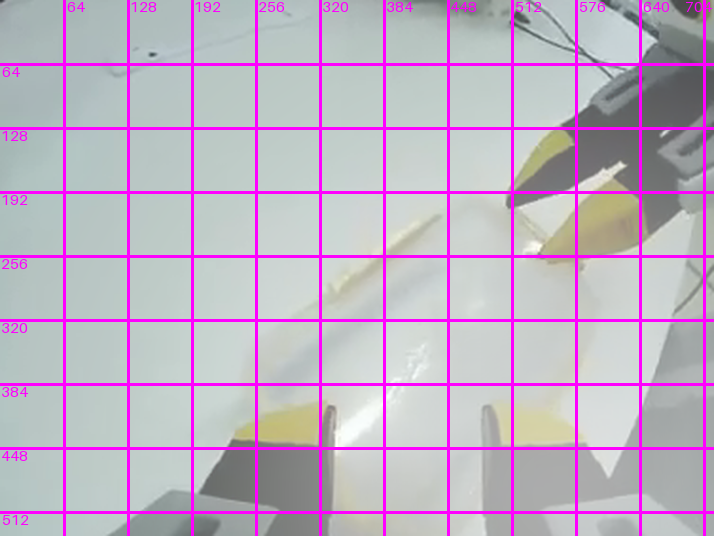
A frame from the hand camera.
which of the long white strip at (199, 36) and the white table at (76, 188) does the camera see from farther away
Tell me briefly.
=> The long white strip is farther.
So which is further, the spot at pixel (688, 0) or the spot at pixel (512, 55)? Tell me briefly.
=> The spot at pixel (512, 55), I'd say.
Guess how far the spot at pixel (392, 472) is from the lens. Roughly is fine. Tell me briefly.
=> Roughly 20 cm from the viewpoint.
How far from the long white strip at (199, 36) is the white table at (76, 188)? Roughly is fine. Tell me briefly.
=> Roughly 27 cm in a straight line.
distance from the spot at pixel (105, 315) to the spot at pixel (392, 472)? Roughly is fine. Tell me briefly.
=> Estimated: 19 cm.
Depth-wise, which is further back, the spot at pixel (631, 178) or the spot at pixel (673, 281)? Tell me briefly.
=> The farther one is the spot at pixel (673, 281).
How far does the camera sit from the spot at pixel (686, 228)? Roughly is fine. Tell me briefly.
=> That's 38 cm.
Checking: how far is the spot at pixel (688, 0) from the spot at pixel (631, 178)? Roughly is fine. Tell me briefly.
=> It comes to 9 cm.
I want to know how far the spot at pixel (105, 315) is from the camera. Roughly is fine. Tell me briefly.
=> Depth: 22 cm.
